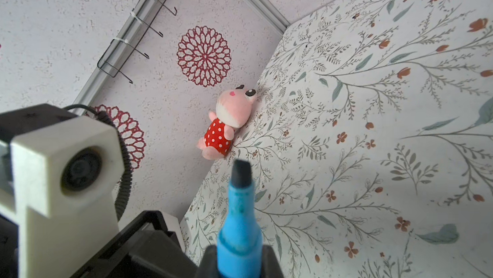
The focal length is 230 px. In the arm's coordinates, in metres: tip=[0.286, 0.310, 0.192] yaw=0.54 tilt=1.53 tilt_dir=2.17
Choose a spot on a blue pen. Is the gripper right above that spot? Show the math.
Blue pen: pixel (239, 237)
Where the gripper would land: below the image
Error right in the image ≈ 0.025 m
Error up in the image ≈ -0.014 m (measured in the arm's xy plane; from this camera angle, the point appears above the landing spot)
Image right, in the arm's axes = (cos(yaw), sin(yaw)) = (cos(0.54), sin(0.54)) = (0.858, 0.514)
Image up, in the arm's axes = (-sin(yaw), cos(yaw)) = (-0.514, 0.858)
Move = error right × image right + error up × image up = 0.025 × (0.858, 0.514) + (-0.014) × (-0.514, 0.858) = (0.029, 0.001) m
Goal = tip + move = (0.286, 0.310) + (0.029, 0.001) = (0.315, 0.311) m
Distance to move = √(0.029² + 0.001²) = 0.029 m
Lined up (within 0.02 m)? 0.029 ≥ 0.02, so no
